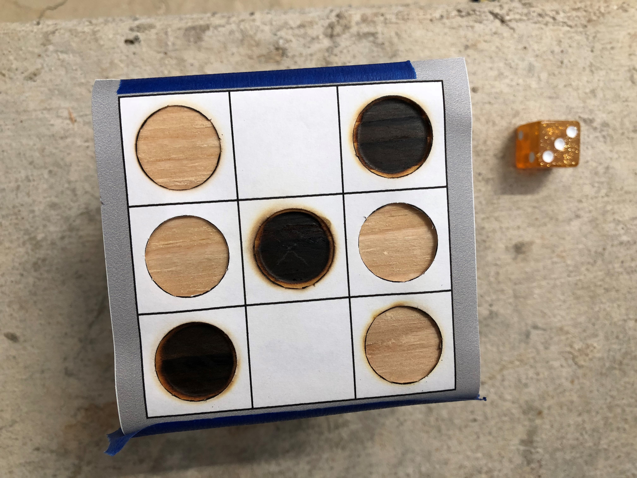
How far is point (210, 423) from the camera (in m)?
0.145
